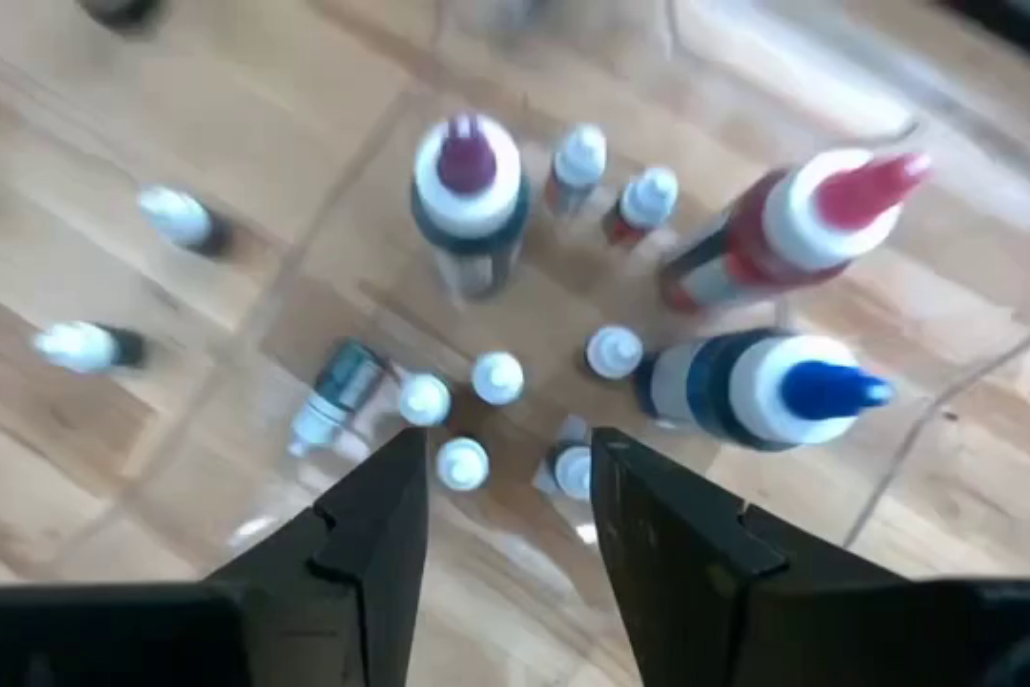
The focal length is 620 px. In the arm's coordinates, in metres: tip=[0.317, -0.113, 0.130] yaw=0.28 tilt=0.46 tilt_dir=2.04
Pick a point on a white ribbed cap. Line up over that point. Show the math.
White ribbed cap: at (422, 390)
Going straight down, the gripper lands at: (513, 422)
Offset right in the image ~ -0.031 m
Offset up in the image ~ 0.012 m
Image right, in the arm's axes = (cos(yaw), sin(yaw)) = (cos(0.28), sin(0.28)) = (0.961, 0.276)
Image up, in the arm's axes = (-sin(yaw), cos(yaw)) = (-0.276, 0.961)
Move = offset right * image right + offset up * image up = -0.031 * (0.961, 0.276) + 0.012 * (-0.276, 0.961) = (-0.033, 0.003) m
New position = tip + move = (0.317, -0.113) + (-0.033, 0.003) = (0.284, -0.110) m
Length of the move = sqrt((-0.033)**2 + 0.003**2) = 0.033 m
Lined up to begin with (within 0.02 m)? 0.033 >= 0.02, so no
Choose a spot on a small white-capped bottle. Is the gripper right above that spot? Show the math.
Small white-capped bottle: at (498, 380)
Going straight down, the gripper lands at: (513, 422)
Offset right in the image ~ -0.005 m
Offset up in the image ~ 0.016 m
Image right, in the arm's axes = (cos(yaw), sin(yaw)) = (cos(0.28), sin(0.28)) = (0.961, 0.276)
Image up, in the arm's axes = (-sin(yaw), cos(yaw)) = (-0.276, 0.961)
Move = offset right * image right + offset up * image up = -0.005 * (0.961, 0.276) + 0.016 * (-0.276, 0.961) = (-0.009, 0.014) m
New position = tip + move = (0.317, -0.113) + (-0.009, 0.014) = (0.308, -0.099) m
Length of the move = sqrt((-0.009)**2 + 0.014**2) = 0.017 m
Lined up (within 0.02 m)? 0.017 < 0.02, so yes
